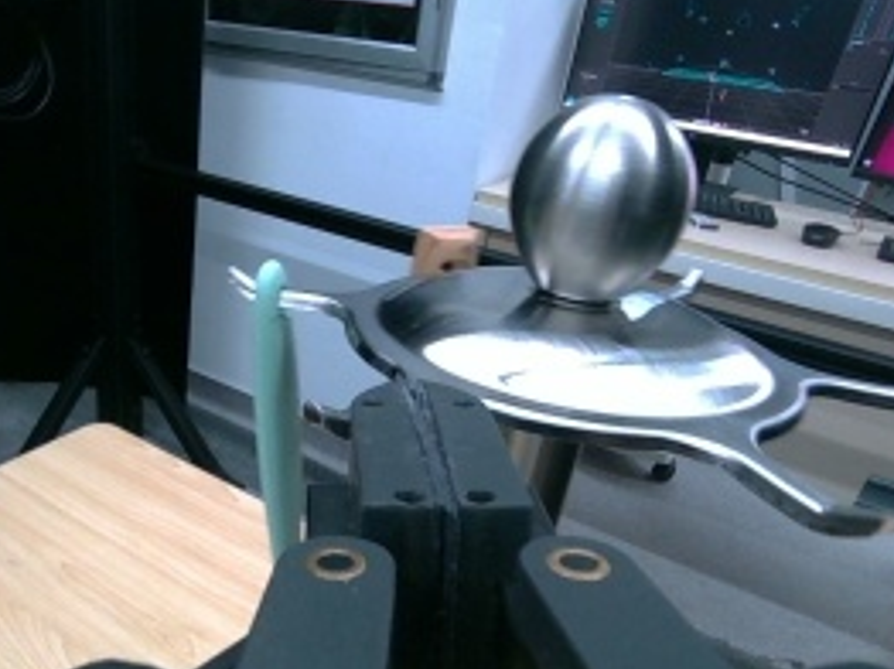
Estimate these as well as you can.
Operator: Does the ball knob at (602, 196) stretch wider than 1 centimeter?
A. No B. Yes
Robot: B
